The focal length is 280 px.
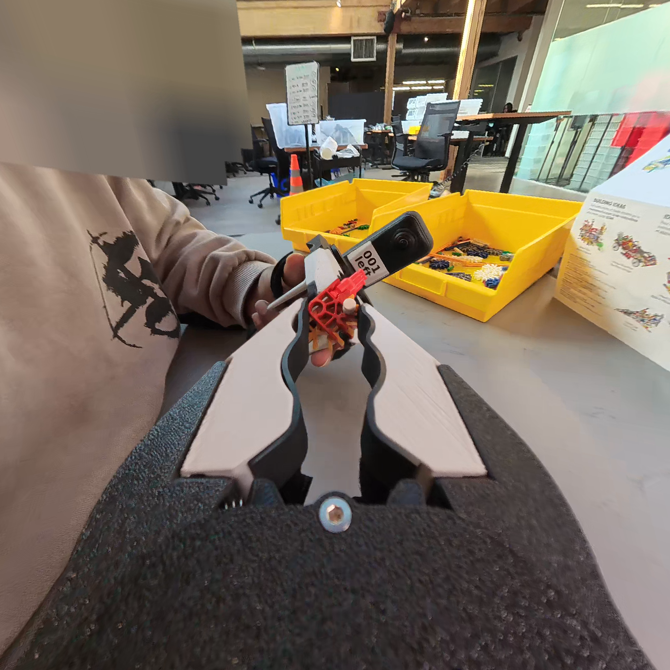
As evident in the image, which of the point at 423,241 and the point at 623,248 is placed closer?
the point at 423,241

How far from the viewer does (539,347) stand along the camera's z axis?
32.7 centimetres

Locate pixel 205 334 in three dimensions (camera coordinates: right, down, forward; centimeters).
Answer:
(-17.3, 0.0, 37.3)

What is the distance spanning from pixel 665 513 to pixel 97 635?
0.996 feet

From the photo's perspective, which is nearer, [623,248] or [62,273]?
[62,273]

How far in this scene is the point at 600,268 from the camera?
1.098ft

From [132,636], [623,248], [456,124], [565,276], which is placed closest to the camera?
[132,636]

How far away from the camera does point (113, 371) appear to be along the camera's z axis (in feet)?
0.77

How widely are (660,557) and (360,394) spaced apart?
216mm

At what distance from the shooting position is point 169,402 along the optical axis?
27.8 cm

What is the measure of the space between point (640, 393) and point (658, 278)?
0.390ft

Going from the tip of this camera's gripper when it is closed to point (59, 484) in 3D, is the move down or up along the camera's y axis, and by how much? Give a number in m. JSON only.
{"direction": "down", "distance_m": 0.109}

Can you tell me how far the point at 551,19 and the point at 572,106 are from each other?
5.289 ft

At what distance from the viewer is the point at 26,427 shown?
0.17 meters

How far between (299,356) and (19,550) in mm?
199

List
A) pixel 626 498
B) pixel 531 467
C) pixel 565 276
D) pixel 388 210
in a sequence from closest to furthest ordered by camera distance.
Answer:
pixel 531 467 → pixel 626 498 → pixel 565 276 → pixel 388 210

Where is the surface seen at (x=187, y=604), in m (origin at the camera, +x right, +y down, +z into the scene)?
(-0.022, 0.040, 0.041)

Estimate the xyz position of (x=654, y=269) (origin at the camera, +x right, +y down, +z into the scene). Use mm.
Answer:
(324, -67, 284)

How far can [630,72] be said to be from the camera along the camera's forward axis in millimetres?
3332

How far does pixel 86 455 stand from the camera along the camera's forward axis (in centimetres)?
19.7

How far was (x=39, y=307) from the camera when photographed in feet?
0.62

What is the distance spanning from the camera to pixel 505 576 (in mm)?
45

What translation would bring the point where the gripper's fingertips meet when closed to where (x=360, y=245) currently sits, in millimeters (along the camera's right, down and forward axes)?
(27, -77, 134)

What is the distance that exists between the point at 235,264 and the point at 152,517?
0.32m

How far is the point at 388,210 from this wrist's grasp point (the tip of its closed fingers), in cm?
41.8

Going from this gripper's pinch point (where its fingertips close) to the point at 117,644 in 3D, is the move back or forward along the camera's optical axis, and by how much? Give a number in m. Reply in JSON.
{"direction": "back", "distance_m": 0.115}
